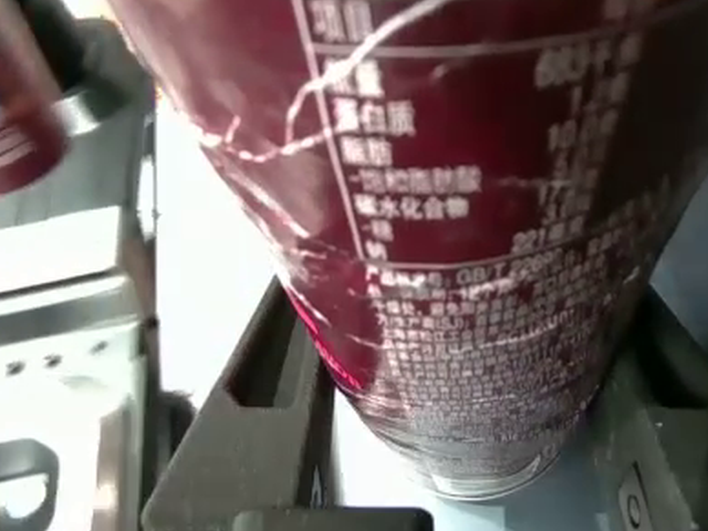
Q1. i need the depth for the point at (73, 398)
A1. 15.2 in

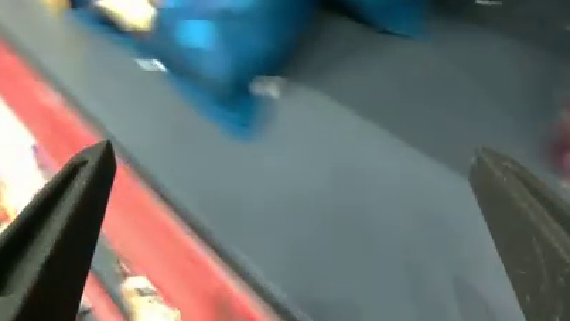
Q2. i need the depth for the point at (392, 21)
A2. 14.4 in

